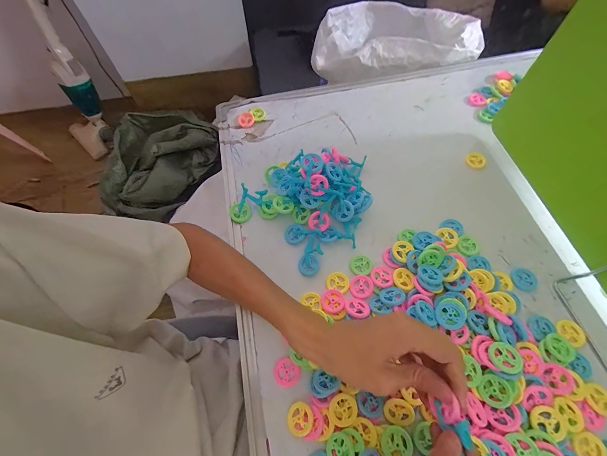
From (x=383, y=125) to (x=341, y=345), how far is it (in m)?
0.405

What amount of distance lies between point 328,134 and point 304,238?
21.4 centimetres

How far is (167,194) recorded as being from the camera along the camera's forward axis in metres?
0.872

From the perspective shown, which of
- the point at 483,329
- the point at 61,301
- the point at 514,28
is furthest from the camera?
the point at 514,28

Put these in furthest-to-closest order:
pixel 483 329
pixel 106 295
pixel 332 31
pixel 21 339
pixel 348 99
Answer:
pixel 332 31 > pixel 348 99 > pixel 483 329 > pixel 106 295 > pixel 21 339

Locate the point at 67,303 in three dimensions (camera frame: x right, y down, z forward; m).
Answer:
(-0.191, 0.061, 0.224)

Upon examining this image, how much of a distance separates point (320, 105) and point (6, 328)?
513 millimetres

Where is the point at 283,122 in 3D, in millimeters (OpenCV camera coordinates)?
(-37, -191, 503)

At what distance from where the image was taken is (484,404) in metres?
0.286

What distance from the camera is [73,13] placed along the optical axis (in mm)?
845

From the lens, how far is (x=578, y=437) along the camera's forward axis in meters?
0.276

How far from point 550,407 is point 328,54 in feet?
2.327

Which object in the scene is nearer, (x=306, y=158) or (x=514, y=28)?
(x=306, y=158)

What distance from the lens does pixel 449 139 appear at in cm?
48.4

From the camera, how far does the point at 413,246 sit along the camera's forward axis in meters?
0.372

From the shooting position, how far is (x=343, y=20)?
2.355 ft

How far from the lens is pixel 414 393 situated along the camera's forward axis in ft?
0.952

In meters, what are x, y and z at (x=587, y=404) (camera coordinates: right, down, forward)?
(0.298, 0.186, 0.291)

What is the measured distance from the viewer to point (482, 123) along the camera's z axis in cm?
49.3

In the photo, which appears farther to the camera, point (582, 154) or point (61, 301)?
point (582, 154)

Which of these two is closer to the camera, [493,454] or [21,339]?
[21,339]

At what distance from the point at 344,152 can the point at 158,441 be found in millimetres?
450

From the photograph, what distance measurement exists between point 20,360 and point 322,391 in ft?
0.808
